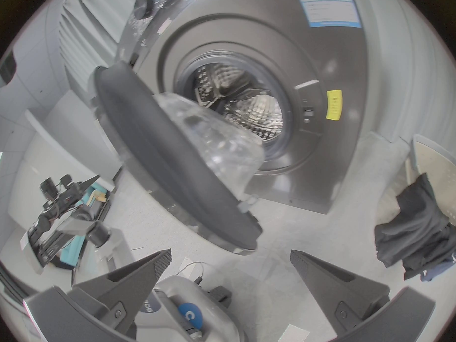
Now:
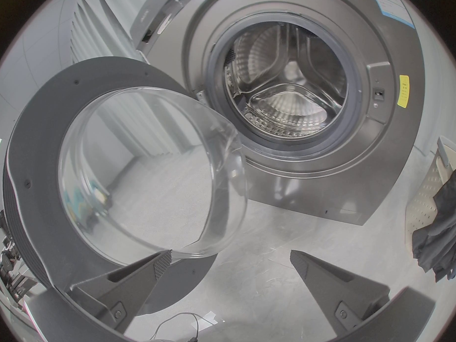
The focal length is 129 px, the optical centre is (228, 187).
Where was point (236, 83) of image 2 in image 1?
[216, 89]
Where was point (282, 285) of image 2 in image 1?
[254, 260]
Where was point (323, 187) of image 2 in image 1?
[281, 182]
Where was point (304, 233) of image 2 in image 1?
[275, 218]
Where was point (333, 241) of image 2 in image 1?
[299, 226]
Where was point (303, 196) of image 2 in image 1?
[269, 188]
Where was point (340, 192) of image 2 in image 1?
[295, 187]
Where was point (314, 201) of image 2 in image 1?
[279, 192]
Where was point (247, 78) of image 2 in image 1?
[225, 84]
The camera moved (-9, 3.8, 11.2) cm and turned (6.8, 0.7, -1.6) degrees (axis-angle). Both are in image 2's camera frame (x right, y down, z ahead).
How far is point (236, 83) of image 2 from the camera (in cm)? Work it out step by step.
In image 1: (216, 89)
Lens distortion: too large to triangulate
Depth by eye ~ 47.1 cm
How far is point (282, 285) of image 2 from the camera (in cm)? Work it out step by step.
In image 1: (254, 260)
Lens distortion: too large to triangulate
Depth by eye ~ 35.8 cm
